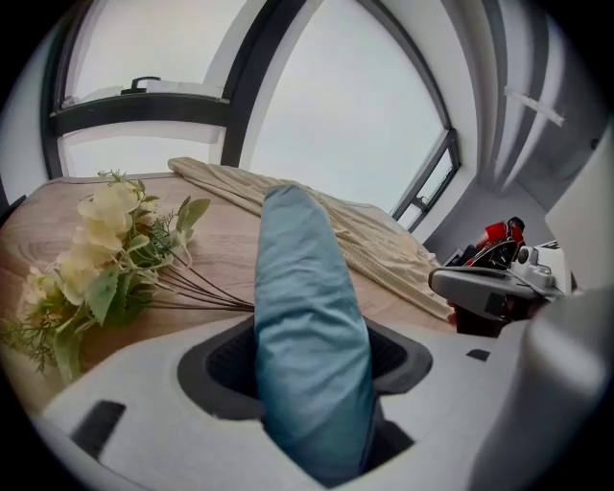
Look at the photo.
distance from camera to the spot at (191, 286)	114 millimeters
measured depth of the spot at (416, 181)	1267 millimeters
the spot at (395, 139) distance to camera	839 millimeters
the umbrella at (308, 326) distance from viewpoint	68 millimeters
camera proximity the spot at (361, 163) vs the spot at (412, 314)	the spot at (412, 314)
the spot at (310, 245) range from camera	98 millimeters
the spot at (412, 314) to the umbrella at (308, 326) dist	247 millimeters
